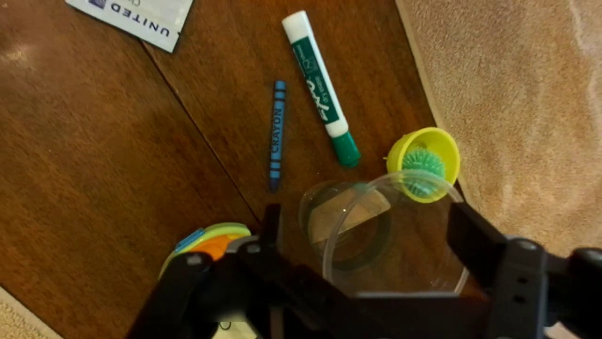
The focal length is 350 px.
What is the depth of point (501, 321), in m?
0.07
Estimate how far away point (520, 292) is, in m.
0.09
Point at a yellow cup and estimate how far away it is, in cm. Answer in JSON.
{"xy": [451, 157], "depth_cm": 28.4}
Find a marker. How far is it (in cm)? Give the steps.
Position in the image: (317, 87)
Edges: (311, 95), (332, 86)
Size in pixels = sqrt((332 - 311)^2 + (95 - 86)^2) = 23 px
Actual size ≈ 1.8 cm
Depth = focal length * actual size / size in pixels = 350 * 1.8 / 23 = 27.4 cm
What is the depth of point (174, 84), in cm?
23.7
